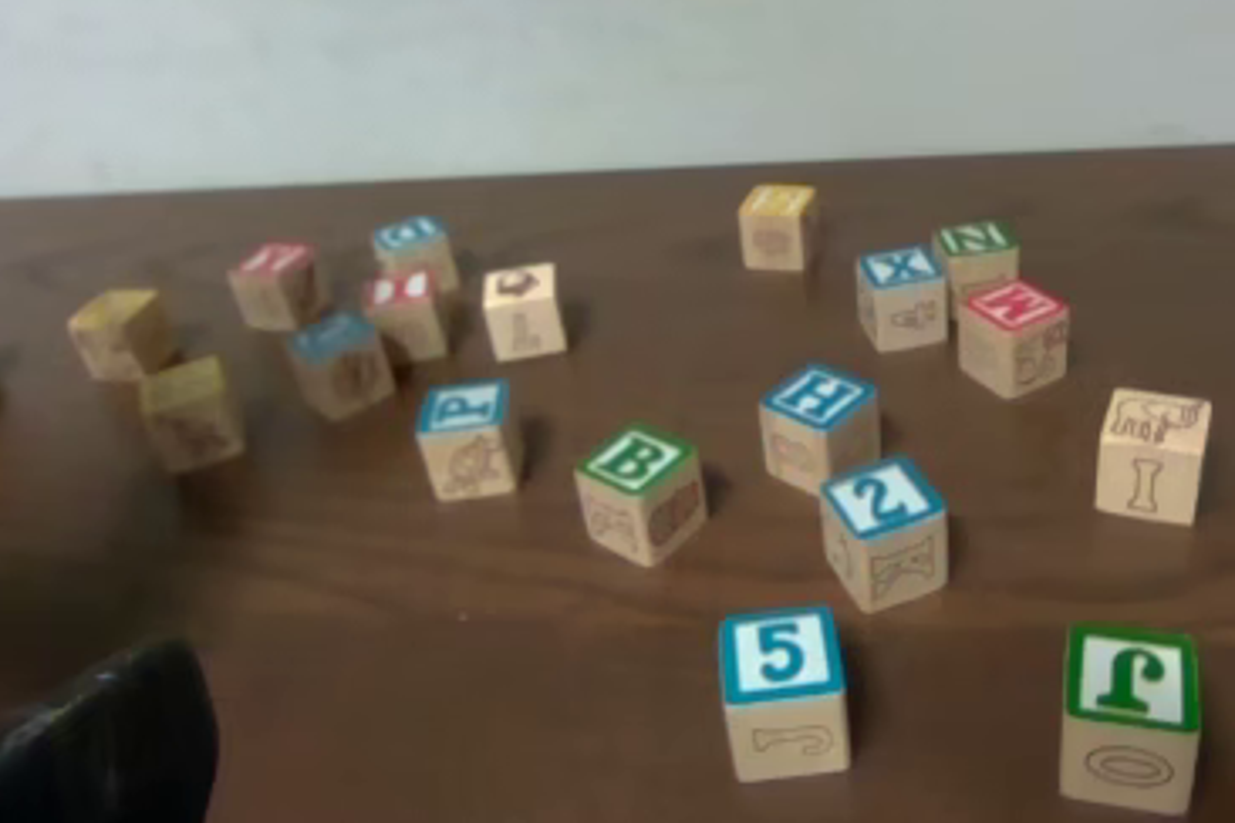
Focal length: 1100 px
<question>If you measured the small cube at (x=1152, y=436) with a tape, what would you get along its longest side? Reply in plain English.</question>
<answer>I'd put the small cube at (x=1152, y=436) at 39 mm.</answer>
<question>How long would the block at (x=1132, y=723) be if I held it up to a ruler? Reply in plain English.</question>
<answer>Probably 42 mm.</answer>
<question>Tell me: the small cube at (x=1152, y=436) or the block at (x=1132, y=723), which is nearer the camera? Reply in plain English.</question>
<answer>Looks like the block.</answer>
